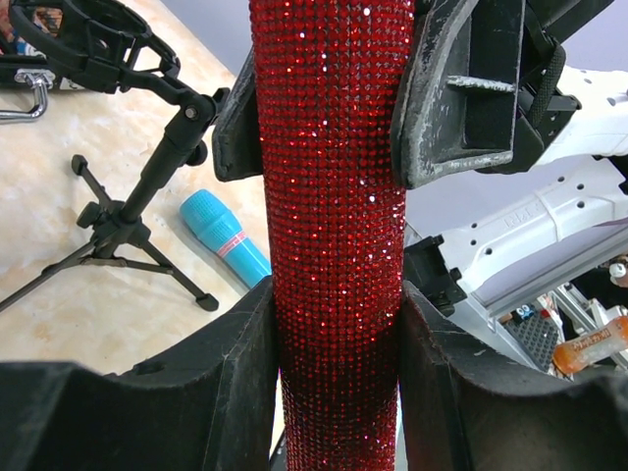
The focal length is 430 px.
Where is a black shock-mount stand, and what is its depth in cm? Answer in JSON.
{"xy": [96, 43], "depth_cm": 25.0}
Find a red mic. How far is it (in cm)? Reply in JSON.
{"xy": [331, 43], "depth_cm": 8.6}
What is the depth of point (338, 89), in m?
0.090
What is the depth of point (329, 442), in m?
0.122
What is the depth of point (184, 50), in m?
0.665
